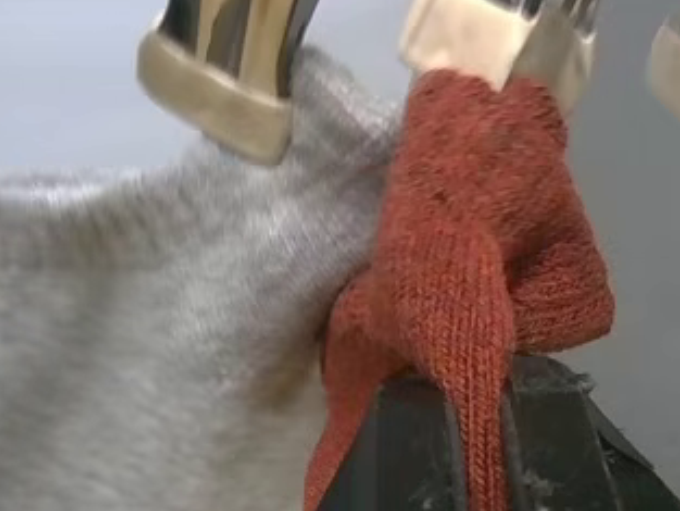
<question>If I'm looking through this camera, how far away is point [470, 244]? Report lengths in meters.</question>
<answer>Maybe 0.089 meters.</answer>
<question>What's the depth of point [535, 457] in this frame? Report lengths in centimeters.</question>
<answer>Close to 7.1 centimeters.</answer>
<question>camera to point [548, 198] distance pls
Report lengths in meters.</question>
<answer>Estimated at 0.099 meters.</answer>
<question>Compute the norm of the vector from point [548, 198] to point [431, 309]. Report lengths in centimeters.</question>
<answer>It's about 2.4 centimeters.</answer>
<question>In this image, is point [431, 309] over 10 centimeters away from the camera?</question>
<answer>Nope.</answer>
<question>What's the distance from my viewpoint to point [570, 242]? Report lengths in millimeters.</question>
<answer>104 millimeters.</answer>
